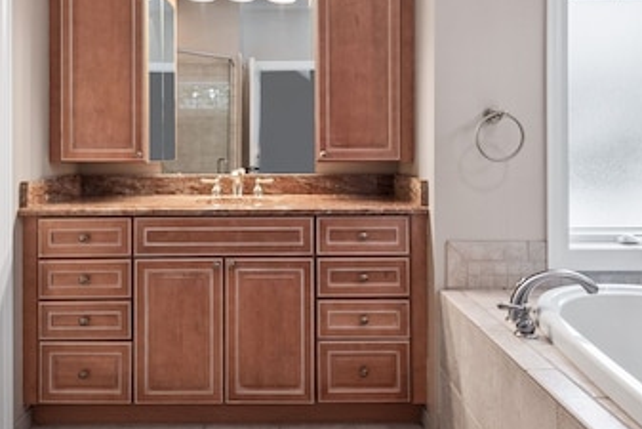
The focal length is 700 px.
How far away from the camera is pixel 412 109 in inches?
115

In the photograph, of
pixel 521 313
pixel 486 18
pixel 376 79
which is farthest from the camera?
pixel 376 79

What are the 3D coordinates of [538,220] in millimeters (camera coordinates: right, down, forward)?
(782, 16, 2540)

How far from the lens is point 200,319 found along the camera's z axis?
2.73 metres

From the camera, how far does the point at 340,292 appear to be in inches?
107

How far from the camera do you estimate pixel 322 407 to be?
2.82 metres

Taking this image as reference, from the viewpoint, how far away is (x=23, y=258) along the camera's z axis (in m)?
2.66

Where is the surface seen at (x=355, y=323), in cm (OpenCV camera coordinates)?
(13, 41, 274)

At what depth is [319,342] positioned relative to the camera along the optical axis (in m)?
2.74

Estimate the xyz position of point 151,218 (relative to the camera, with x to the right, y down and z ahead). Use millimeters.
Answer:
(-654, 12, 2679)

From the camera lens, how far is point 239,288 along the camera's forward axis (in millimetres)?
2718

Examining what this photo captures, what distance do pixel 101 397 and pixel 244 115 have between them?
1368 millimetres

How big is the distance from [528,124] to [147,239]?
1.49 metres

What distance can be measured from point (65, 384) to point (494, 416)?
1660mm

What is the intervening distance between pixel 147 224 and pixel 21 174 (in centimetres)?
52

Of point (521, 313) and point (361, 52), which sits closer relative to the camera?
point (521, 313)

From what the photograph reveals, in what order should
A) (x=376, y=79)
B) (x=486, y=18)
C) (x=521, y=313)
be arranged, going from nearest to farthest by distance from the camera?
(x=521, y=313) → (x=486, y=18) → (x=376, y=79)

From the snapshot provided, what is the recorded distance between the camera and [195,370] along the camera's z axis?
2.74m

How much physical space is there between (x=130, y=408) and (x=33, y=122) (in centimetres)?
120

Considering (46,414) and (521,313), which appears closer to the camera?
(521,313)

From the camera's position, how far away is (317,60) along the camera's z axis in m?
2.92

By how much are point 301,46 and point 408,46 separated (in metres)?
0.59

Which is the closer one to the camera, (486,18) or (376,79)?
(486,18)
